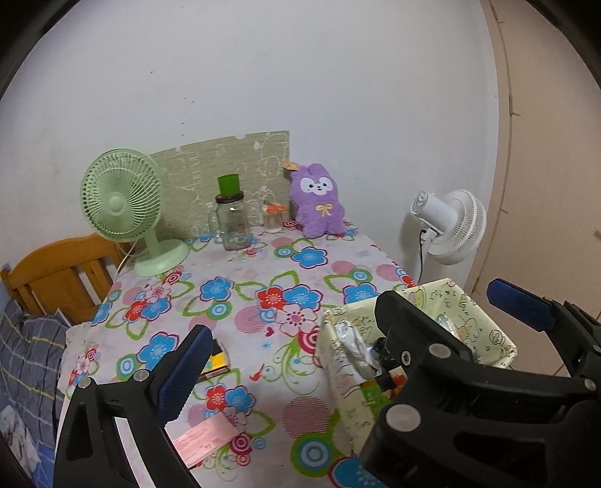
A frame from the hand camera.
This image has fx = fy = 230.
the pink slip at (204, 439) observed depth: 195 mm
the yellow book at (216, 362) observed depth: 276 mm
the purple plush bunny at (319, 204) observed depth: 595 mm
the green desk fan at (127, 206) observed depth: 364 mm
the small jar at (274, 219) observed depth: 635 mm
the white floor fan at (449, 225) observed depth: 677 mm
